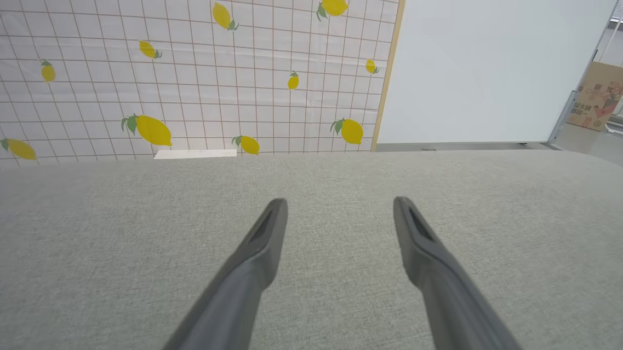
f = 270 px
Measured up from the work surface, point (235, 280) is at 9 cm.
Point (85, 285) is 0 cm above the work surface.
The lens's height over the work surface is 15 cm.
